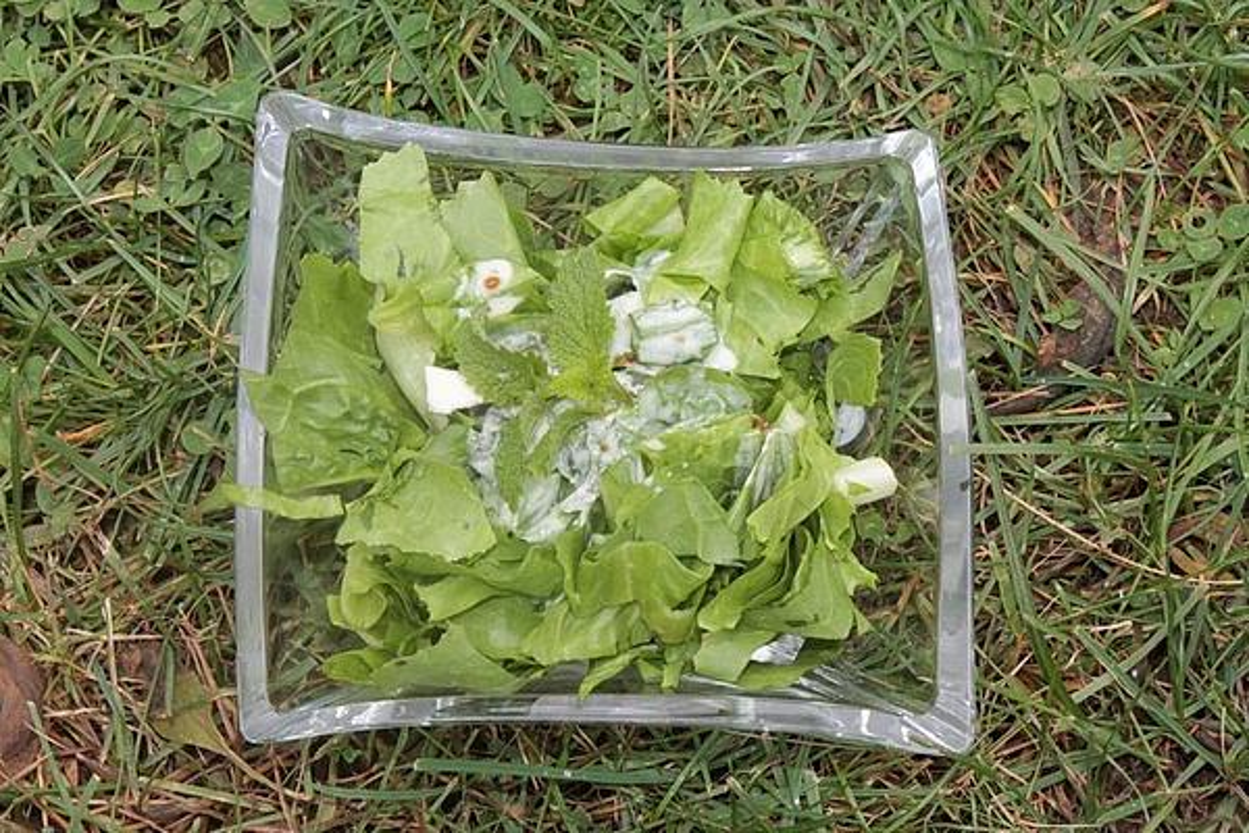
**Question:** Camera-to-mint leaf seen at (581, 332) range?
**Answer:** 68.8 cm

**Question:** Camera-to-square glass bowl range?
**Answer:** 76.2 cm

**Question:** Camera-to-pixel (608, 17) range?
**Answer:** 84.5 cm

**Question:** Camera-to-pixel (513, 342) range?
**Answer:** 70.3 cm

**Question:** Camera-to-pixel (610, 38) range?
**Answer:** 84.2 cm

**Question:** Camera-to-pixel (1039, 180) range?
**Answer:** 84.5 cm

**Question:** Estimate the distance that separates the square glass bowl seen at (561, 188) and the mint leaf seen at (581, 332).
**Answer:** 8.6 cm

